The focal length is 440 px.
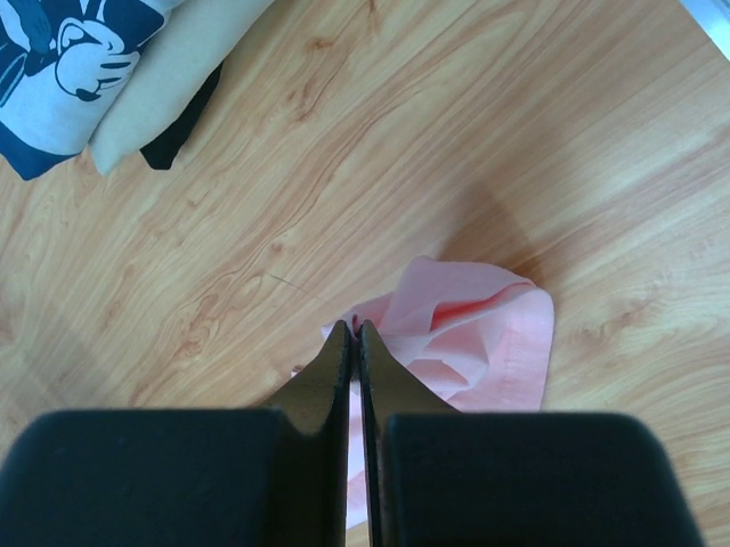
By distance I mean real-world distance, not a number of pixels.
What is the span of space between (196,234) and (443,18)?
0.239 metres

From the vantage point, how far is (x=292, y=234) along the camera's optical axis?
0.319 metres

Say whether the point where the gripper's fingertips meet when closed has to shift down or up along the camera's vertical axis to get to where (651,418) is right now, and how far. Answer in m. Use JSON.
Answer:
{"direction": "down", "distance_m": 0.065}

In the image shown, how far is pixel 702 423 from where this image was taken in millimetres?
244

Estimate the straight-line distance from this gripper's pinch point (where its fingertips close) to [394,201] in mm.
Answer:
147

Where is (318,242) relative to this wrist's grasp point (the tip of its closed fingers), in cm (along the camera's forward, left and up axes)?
(16.2, 2.8, 4.1)

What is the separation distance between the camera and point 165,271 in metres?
0.386

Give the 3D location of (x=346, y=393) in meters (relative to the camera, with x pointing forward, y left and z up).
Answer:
(0.086, 0.003, -0.024)

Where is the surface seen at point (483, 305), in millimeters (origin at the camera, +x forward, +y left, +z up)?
(215, -60, -17)

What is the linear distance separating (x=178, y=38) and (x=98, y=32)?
1.46 inches

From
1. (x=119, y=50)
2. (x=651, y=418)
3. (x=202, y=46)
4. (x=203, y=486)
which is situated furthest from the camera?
(x=651, y=418)

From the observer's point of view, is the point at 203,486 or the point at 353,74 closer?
the point at 203,486

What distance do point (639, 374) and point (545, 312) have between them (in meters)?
0.063

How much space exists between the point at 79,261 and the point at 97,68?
0.910 feet

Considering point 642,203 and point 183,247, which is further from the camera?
point 183,247

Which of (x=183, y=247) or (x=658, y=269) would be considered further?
(x=183, y=247)

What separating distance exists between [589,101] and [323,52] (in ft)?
0.504

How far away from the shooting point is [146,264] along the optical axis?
0.394 meters

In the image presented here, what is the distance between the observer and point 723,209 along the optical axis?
21.0 centimetres

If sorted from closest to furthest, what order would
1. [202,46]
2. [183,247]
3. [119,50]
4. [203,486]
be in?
[203,486] < [119,50] < [202,46] < [183,247]

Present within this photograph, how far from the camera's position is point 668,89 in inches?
8.07

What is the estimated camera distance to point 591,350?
0.841 ft

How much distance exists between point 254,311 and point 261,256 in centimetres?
4.9

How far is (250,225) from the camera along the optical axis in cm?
33.1

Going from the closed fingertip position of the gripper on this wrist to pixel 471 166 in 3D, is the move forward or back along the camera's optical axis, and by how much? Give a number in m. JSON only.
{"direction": "forward", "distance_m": 0.104}

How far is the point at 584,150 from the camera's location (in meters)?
0.227

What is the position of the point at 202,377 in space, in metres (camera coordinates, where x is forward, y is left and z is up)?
(0.409, 0.146, -0.099)
